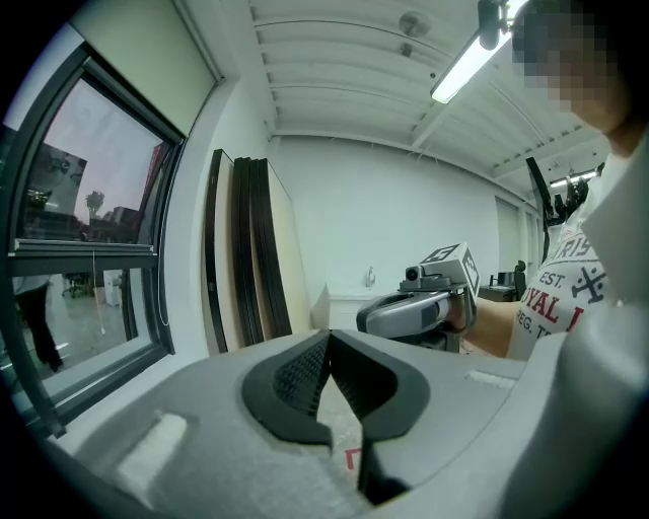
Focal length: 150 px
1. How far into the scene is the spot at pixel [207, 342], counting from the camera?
0.74m
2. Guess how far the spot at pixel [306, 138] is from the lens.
1.72m
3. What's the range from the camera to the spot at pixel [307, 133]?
1.65m
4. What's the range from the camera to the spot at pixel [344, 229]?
1.68m
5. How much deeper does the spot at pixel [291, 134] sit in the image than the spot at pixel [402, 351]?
1.59m
